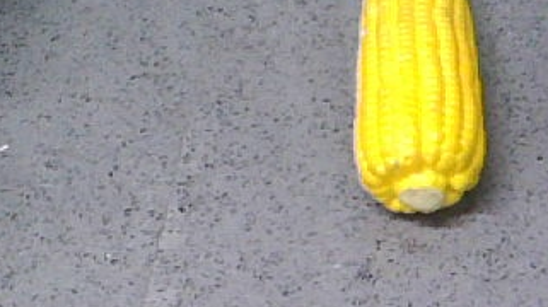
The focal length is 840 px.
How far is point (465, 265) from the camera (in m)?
0.33
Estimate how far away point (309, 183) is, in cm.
35.3
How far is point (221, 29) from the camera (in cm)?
41.0
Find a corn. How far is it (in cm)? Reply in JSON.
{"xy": [419, 135], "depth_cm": 31.0}
